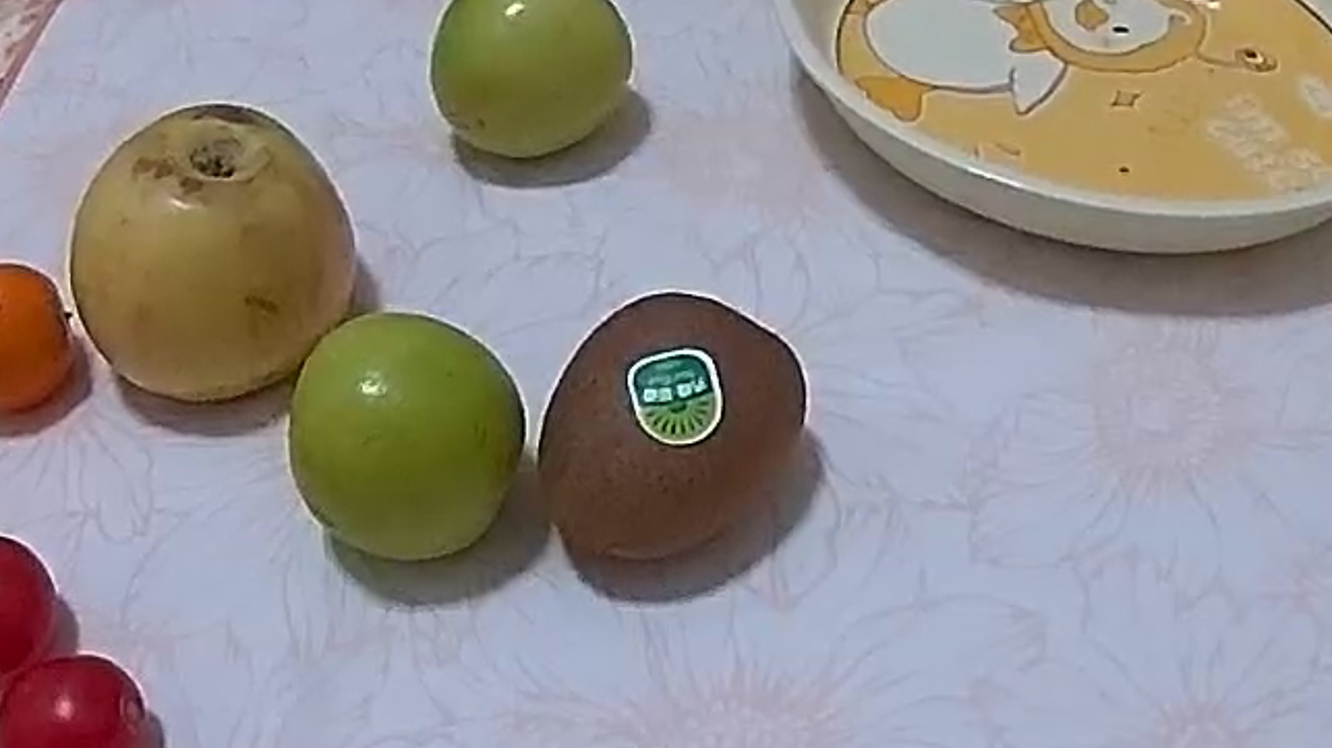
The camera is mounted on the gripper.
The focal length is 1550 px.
### How much is the width of the green apple at (407, 423)?
49 mm.

### Camera-to-green apple at (407, 423) range?
311 mm.

